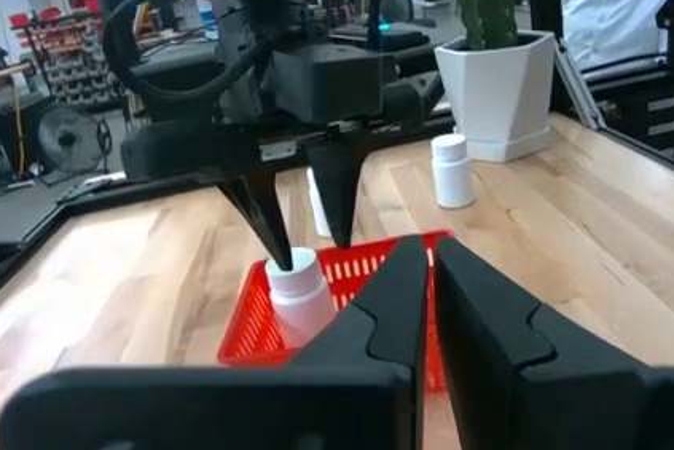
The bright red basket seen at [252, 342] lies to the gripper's left.
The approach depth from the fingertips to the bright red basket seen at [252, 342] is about 17.4 cm.
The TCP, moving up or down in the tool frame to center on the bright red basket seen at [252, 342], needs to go 16.0 cm down.
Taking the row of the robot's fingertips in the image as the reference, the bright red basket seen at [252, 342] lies below it.
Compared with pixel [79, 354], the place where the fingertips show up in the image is higher.
